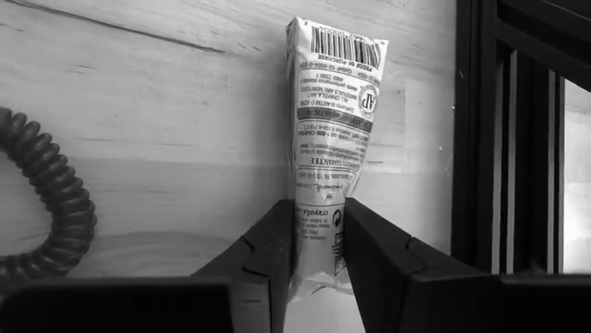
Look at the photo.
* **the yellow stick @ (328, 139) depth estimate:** 3.7 inches
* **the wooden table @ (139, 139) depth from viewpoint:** 3.6 inches
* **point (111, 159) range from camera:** 3.5 inches
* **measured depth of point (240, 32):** 4.2 inches
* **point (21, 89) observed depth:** 3.1 inches
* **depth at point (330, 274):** 3.7 inches
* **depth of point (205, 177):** 4.0 inches
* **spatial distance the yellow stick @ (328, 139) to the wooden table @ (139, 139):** 2.3 inches
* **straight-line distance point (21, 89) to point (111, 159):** 1.1 inches
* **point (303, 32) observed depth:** 3.7 inches
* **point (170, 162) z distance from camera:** 3.8 inches
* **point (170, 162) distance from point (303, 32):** 2.3 inches
